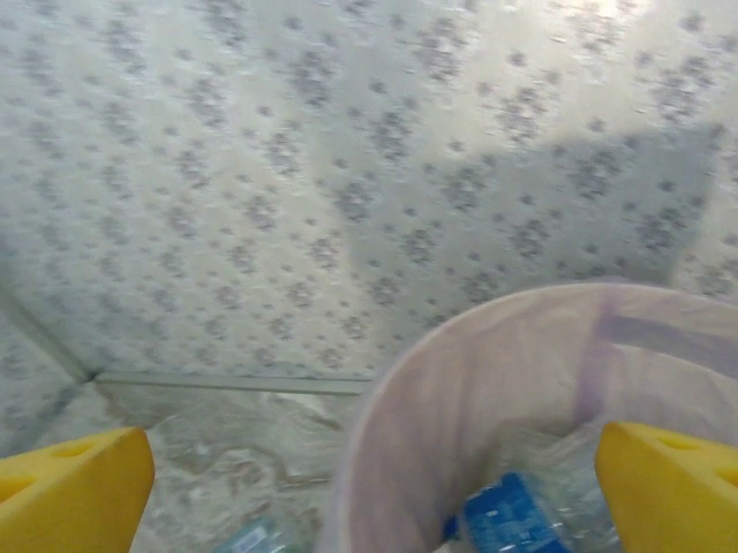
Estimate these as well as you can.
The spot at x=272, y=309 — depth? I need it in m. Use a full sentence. The spot at x=272, y=309 appears at a camera distance of 0.631m.
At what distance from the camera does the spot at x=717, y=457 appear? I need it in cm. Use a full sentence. The spot at x=717, y=457 is at a depth of 7.3cm.
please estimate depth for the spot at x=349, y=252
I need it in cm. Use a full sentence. Measured from the camera, the spot at x=349, y=252 is 52.6cm away.
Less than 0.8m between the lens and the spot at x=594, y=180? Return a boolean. true
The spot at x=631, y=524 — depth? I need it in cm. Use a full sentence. Looking through the camera, the spot at x=631, y=524 is about 8.3cm away.
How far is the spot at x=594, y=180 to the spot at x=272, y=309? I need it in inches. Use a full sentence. In the real scene, the spot at x=594, y=180 and the spot at x=272, y=309 are separated by 16.9in, point to point.
